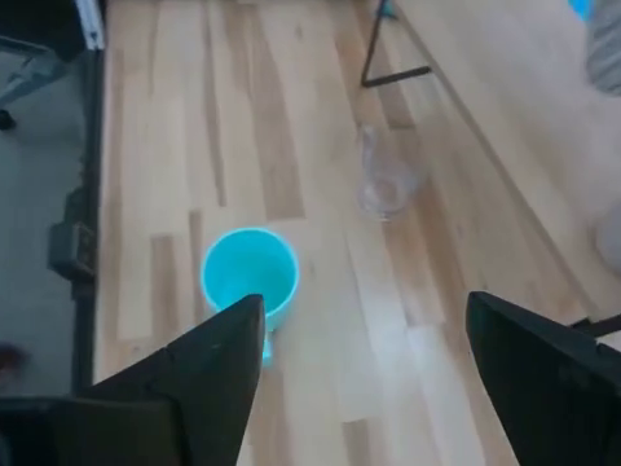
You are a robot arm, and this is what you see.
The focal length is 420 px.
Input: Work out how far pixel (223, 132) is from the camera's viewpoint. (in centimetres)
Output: The distance from the camera to pixel (223, 132) is 54.3 centimetres.
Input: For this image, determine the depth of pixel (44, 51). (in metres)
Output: The estimated depth of pixel (44, 51) from the camera is 1.120 metres.
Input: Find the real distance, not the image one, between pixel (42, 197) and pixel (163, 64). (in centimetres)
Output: The Euclidean distance from pixel (42, 197) to pixel (163, 64) measures 108.1 centimetres.
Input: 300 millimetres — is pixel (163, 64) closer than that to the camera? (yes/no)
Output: no
